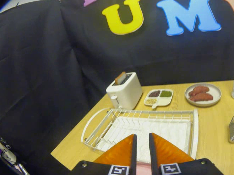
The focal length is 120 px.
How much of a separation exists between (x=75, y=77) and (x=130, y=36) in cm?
62.2

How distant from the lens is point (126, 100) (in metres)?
0.591

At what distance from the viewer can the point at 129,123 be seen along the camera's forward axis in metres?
0.512

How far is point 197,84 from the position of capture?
1.840 ft

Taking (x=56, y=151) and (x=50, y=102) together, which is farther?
(x=50, y=102)

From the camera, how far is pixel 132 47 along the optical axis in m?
0.727

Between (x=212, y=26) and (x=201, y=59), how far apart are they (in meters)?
0.255

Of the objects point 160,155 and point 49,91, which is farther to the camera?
point 49,91

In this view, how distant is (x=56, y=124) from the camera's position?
32.00 inches

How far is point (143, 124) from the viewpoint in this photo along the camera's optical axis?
471 millimetres

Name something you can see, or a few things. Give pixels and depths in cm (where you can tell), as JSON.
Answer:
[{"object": "divided dish", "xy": [159, 97], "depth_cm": 62.3}, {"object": "white wire dish rack", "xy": [96, 127]}, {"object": "white toaster", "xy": [124, 92], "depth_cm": 57.6}, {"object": "wooden table", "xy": [217, 148], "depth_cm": 21.4}]

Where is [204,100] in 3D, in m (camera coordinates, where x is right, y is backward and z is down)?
(0.416, -0.441, 0.074)

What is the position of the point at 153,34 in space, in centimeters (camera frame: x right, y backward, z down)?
(20.5, -61.5, -37.1)

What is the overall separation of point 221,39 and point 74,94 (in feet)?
3.907

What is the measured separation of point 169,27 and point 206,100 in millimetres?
515

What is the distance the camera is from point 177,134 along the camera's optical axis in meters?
0.352

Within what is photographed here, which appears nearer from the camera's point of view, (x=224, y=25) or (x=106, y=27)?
(x=224, y=25)

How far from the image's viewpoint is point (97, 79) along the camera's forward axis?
1033 mm
